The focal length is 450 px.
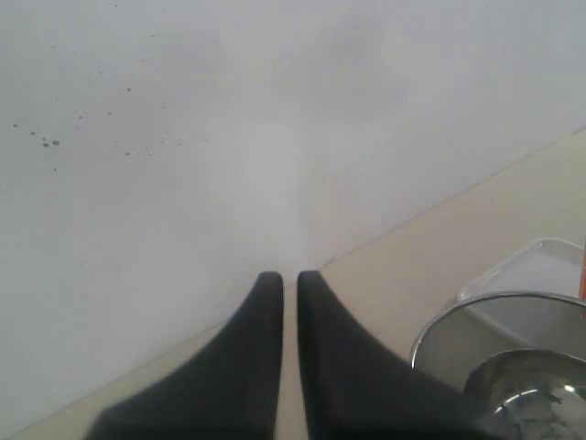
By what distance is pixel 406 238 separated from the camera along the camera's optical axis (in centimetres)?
74.8

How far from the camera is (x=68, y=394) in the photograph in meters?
0.58

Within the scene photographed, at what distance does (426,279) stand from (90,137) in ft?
1.56

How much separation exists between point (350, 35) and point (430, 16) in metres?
0.14

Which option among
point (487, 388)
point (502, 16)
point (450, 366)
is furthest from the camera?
point (502, 16)

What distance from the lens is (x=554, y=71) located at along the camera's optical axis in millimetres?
813

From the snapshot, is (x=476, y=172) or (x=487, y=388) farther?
(x=476, y=172)

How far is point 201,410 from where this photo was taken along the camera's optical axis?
0.06 metres

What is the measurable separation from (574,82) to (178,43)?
0.75 metres

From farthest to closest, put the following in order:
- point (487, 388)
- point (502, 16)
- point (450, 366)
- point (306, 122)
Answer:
point (502, 16), point (306, 122), point (450, 366), point (487, 388)

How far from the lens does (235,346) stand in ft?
0.28

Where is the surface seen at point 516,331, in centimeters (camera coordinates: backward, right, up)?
(-49.2, 24.4, -14.2)

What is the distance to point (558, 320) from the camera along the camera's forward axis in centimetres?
45.9

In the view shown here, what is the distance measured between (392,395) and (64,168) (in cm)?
49.6

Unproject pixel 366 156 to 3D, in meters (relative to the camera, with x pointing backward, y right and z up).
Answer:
(-0.679, 0.114, 0.065)

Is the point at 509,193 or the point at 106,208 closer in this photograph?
the point at 106,208

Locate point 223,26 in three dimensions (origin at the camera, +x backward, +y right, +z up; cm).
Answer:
(-51.2, -7.6, 19.6)

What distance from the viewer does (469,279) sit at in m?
0.63

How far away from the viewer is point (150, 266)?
0.57 meters

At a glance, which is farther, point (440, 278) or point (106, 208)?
point (440, 278)

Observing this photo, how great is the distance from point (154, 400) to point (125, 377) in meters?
0.61

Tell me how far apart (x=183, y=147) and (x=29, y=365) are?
317 millimetres

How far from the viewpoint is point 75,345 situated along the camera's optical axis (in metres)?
0.56
